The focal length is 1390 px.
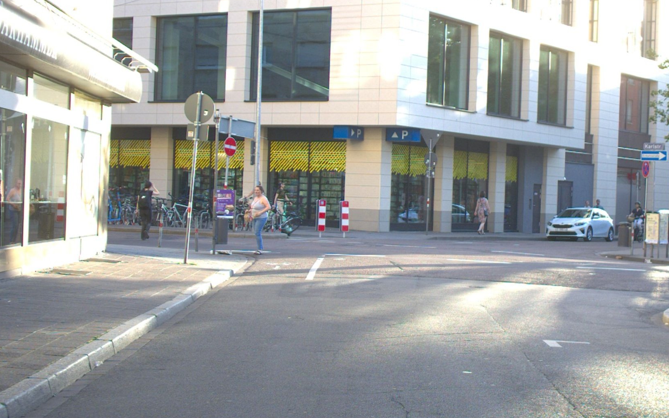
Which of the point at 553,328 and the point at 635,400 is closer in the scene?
the point at 635,400

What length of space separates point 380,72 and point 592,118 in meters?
16.6

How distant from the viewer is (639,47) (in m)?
71.2

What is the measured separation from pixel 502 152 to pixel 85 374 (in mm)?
48814

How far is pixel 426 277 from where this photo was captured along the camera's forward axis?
24.9 m

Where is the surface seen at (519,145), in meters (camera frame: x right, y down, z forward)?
(7.94, -2.71, 59.62)

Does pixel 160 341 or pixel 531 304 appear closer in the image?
pixel 160 341

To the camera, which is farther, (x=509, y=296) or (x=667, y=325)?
(x=509, y=296)

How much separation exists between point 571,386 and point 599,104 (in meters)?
53.5

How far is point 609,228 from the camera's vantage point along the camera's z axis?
190ft

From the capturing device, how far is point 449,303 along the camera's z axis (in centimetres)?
1873

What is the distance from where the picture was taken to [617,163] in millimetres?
68784

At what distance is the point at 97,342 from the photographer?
12.7m

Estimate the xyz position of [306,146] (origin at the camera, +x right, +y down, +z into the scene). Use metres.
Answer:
(-1.07, -2.37, 53.33)

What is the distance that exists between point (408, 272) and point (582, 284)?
3.19 meters

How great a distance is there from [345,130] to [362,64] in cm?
244

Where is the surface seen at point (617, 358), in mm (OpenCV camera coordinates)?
(2695, 1411, 13250)

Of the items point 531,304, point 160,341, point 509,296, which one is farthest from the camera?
point 509,296

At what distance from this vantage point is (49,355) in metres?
11.6

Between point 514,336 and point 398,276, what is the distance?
9966 millimetres

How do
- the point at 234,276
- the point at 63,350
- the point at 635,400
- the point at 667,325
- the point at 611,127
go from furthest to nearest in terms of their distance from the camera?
1. the point at 611,127
2. the point at 234,276
3. the point at 667,325
4. the point at 63,350
5. the point at 635,400

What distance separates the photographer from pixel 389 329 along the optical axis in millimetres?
15074

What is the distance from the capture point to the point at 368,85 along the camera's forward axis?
49.7m
